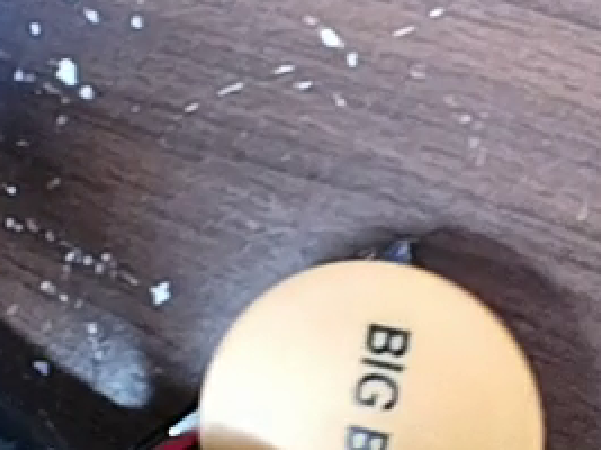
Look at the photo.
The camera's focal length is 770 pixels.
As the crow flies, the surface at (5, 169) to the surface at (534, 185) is 94mm.
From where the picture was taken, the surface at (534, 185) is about 107mm away.
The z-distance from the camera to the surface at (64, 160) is 133mm.
